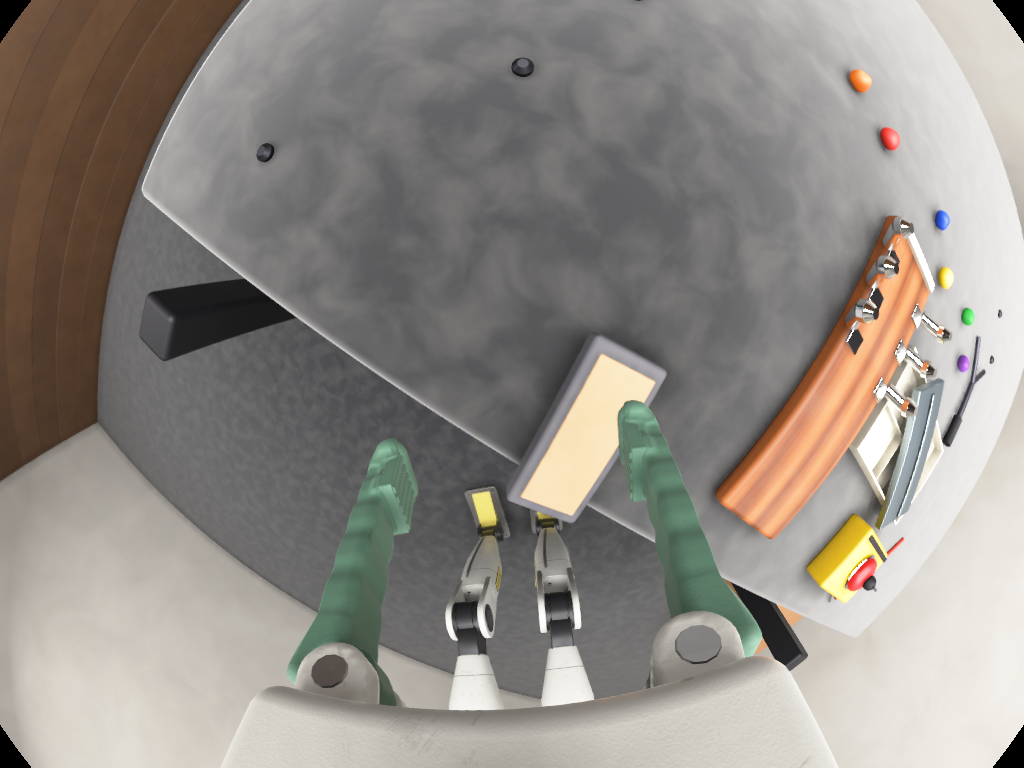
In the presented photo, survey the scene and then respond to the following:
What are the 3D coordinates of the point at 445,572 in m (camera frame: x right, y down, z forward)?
(-0.262, 0.742, 1.316)

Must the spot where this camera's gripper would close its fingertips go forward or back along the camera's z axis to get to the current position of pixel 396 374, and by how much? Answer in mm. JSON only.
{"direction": "forward", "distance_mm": 88}

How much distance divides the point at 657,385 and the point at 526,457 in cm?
10.7

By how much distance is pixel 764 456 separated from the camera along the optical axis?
0.262 metres

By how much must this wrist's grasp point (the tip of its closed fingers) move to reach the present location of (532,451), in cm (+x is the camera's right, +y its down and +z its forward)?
(1.4, 1.5, 8.6)

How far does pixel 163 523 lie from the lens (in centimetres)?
116.3

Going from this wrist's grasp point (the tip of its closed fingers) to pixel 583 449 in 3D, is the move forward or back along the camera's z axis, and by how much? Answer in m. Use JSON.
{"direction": "forward", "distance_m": 0.079}

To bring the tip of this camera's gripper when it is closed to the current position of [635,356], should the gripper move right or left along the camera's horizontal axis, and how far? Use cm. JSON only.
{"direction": "right", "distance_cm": 8.1}

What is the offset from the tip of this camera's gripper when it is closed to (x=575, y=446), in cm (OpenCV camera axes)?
(4.3, 1.1, 7.8)

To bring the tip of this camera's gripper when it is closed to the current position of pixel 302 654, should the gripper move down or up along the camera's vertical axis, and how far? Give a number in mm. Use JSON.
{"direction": "down", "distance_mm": 32}

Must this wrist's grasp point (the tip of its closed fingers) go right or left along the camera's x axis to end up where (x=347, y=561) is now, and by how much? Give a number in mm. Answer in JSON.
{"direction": "left", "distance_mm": 51}

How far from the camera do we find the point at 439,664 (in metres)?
1.552

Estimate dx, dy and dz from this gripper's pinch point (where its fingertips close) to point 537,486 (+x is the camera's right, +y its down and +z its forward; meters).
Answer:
(0.018, 0.042, 0.088)

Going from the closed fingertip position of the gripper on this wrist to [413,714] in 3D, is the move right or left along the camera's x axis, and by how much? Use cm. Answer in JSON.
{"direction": "left", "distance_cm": 1.7}

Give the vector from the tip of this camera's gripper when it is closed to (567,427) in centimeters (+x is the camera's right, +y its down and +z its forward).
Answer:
(3.7, -0.3, 7.4)

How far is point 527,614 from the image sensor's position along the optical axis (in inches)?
55.05

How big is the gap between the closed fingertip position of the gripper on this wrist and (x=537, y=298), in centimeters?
11.7

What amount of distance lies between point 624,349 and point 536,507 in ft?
0.439

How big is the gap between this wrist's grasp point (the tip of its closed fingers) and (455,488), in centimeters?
108.2

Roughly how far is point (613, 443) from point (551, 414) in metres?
0.049
